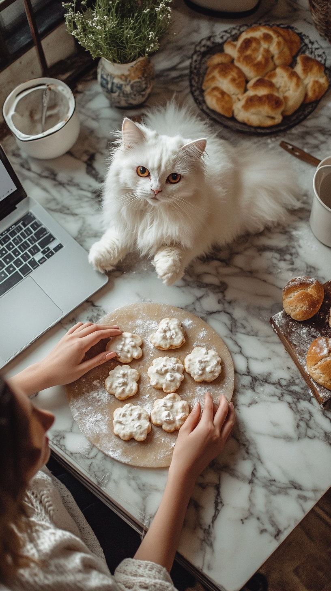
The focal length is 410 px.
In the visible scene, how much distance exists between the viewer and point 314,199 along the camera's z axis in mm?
934

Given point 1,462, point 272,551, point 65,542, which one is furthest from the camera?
point 272,551

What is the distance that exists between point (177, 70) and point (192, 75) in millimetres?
122

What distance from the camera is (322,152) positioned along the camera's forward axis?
3.76 feet

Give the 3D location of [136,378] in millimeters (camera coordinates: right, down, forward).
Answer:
(-64, 181, 886)

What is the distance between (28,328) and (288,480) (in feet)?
2.14

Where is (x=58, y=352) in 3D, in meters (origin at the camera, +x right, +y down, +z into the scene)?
(-0.23, 0.12, 0.89)

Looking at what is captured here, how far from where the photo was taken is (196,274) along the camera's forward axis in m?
1.04

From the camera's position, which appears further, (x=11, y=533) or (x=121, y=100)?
(x=121, y=100)

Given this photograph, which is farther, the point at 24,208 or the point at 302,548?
the point at 302,548

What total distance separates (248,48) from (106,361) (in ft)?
3.05

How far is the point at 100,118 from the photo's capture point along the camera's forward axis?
119cm

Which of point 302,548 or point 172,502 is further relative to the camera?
point 302,548

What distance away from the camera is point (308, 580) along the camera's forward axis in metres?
1.23

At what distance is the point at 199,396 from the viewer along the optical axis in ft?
2.92

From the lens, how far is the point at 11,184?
97 cm

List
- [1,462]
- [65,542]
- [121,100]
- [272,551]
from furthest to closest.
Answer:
[121,100] → [272,551] → [65,542] → [1,462]

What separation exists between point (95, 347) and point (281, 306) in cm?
46

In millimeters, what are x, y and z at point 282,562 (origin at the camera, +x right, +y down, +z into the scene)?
(361, 820, 1249)

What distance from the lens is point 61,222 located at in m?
1.07

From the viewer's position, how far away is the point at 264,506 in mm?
813

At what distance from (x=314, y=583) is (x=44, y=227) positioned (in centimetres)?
129

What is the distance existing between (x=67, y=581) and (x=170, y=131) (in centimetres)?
94
